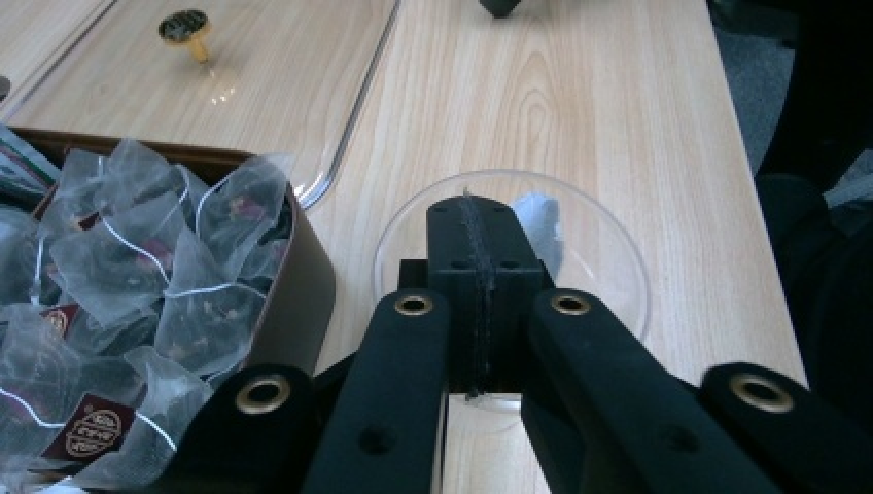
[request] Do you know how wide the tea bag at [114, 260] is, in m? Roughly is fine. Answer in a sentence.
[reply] From the image, the width of the tea bag at [114, 260] is estimated at 0.04 m.
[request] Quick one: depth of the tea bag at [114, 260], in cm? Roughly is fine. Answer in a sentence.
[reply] In this image, the depth of the tea bag at [114, 260] is roughly 16 cm.
